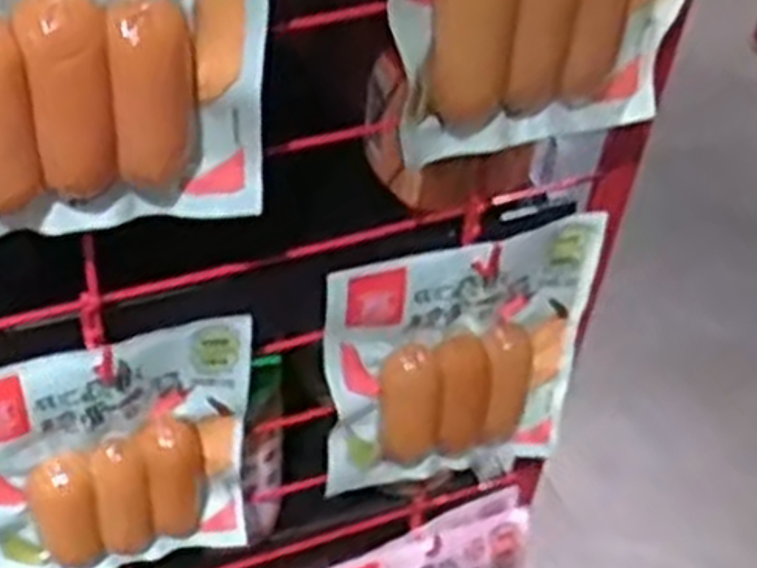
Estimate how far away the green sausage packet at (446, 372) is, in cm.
54.8
